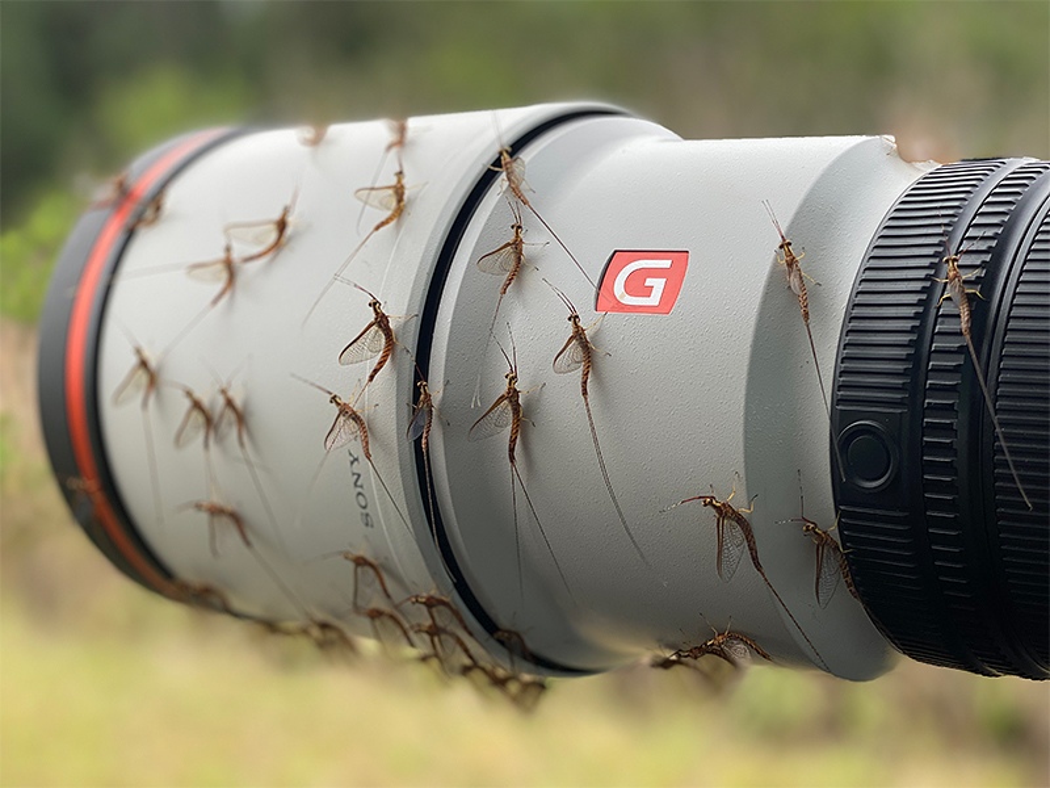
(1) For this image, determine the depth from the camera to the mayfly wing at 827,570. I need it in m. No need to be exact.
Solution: 0.36 meters.
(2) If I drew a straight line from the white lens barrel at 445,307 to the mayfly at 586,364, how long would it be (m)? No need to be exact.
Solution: 0.04 meters.
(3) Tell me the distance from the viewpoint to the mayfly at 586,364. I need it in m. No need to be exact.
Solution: 0.37 meters.
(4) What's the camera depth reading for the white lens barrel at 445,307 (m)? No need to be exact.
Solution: 0.38 meters.
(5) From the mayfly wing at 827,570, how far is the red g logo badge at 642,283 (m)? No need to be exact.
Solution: 0.07 meters.
